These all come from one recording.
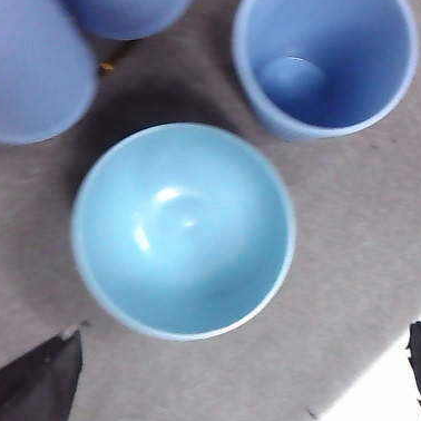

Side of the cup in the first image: right.
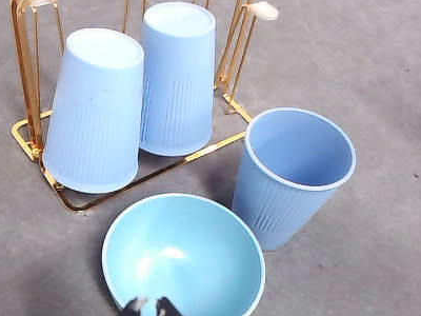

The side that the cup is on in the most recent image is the left.
